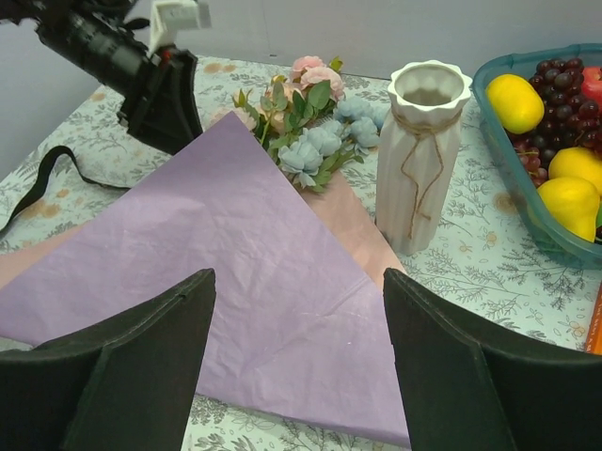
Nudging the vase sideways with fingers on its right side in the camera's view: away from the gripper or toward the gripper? toward the gripper
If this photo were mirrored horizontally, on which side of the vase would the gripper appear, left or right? right
